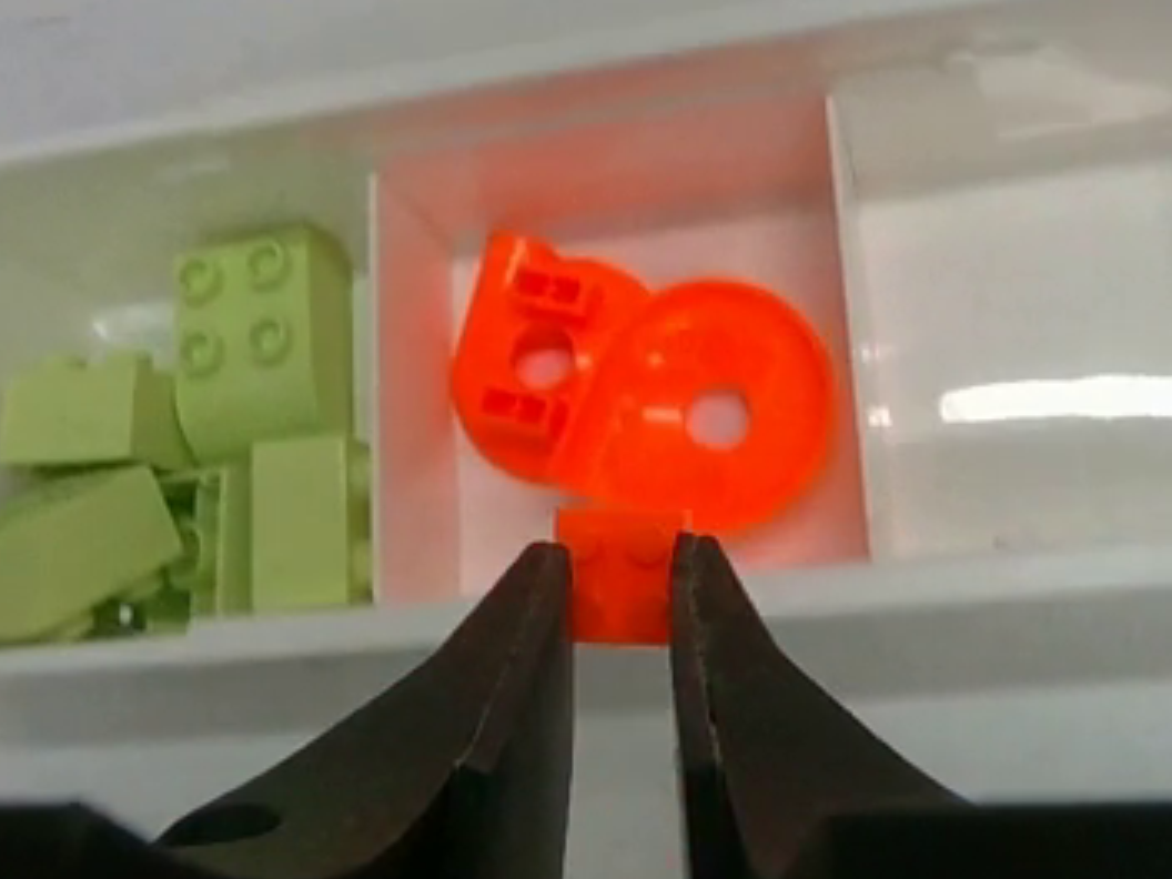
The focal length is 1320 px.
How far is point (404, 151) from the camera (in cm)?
24.3
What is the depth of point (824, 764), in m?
0.083
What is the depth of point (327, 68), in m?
0.304
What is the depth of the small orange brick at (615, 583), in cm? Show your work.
Physical size ~ 1.5 cm
Opposite edges: (615, 514), (615, 644)
Apparent size = 644 - 514 = 130 px
Depth = focal length * physical size / apparent size = 1320 * 1.5 / 130 = 15.2 cm
